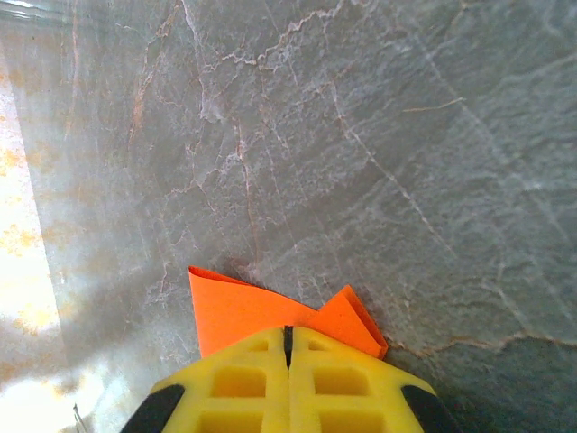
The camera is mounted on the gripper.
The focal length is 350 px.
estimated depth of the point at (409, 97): 6 centimeters.
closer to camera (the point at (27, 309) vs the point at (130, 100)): The point at (130, 100).
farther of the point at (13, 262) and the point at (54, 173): The point at (13, 262).
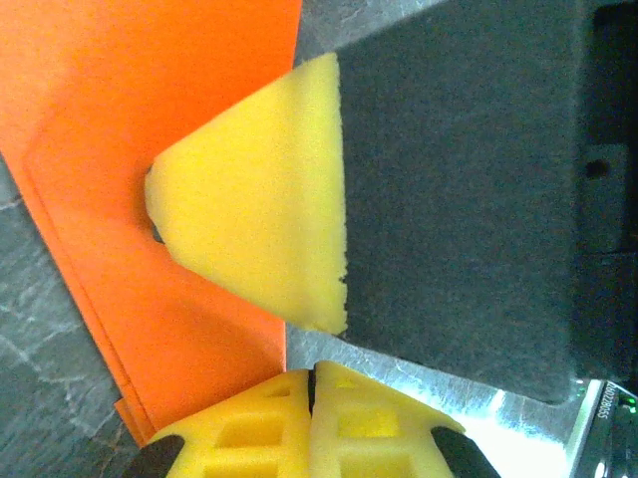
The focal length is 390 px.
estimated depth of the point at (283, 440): 6 centimeters.
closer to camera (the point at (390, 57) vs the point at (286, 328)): The point at (390, 57).
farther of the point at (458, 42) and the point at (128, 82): The point at (128, 82).
